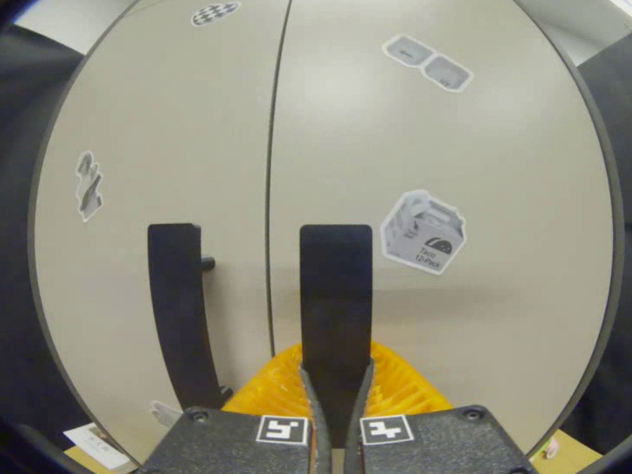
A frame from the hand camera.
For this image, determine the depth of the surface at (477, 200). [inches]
roughly 5.6 in
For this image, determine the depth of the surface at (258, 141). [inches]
roughly 6.1 in
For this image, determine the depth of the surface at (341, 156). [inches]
roughly 5.9 in
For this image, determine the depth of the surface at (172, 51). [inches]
roughly 6.4 in
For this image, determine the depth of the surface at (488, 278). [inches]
roughly 5.5 in
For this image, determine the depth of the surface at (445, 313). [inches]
roughly 5.6 in
